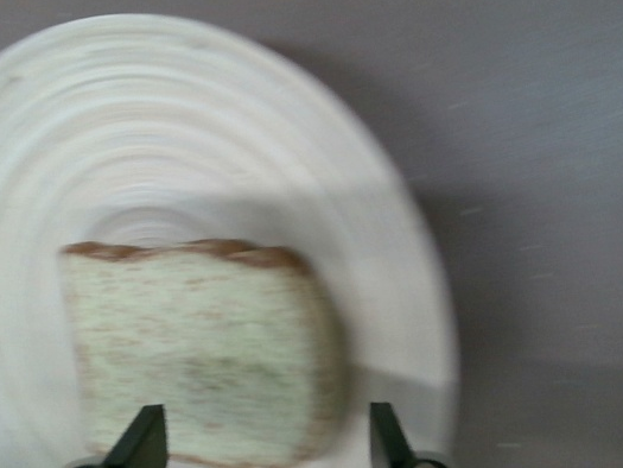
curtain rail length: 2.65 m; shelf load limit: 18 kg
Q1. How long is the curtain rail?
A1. The curtain rail is 2.65 m long.

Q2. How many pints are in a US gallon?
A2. There are 8 US pints in a US gallon.

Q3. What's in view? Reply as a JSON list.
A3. ["plate", "slice of bread", "grey surface", "gripper fingers"]

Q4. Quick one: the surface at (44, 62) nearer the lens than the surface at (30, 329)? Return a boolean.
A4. true

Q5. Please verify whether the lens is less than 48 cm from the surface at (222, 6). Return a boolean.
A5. true

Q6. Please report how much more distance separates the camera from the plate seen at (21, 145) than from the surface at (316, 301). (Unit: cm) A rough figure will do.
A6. roughly 4 cm

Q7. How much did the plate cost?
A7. Can't tell from the photo.

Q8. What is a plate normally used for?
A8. It's normally used for holding and serving food.

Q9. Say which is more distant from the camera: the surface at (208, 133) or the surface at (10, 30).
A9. the surface at (10, 30)

